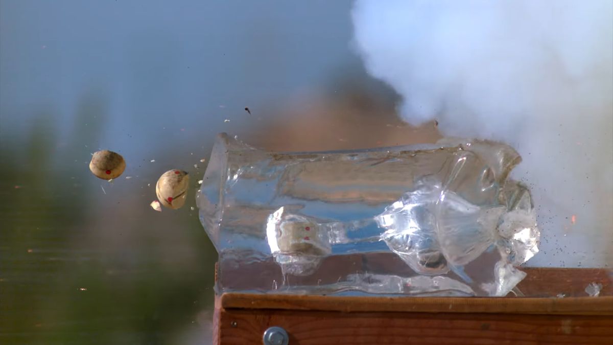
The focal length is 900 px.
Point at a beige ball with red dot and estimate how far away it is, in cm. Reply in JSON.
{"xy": [172, 188], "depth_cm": 94.3}
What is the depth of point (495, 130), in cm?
101.6
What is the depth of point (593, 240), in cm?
100.4
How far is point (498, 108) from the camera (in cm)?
102.0
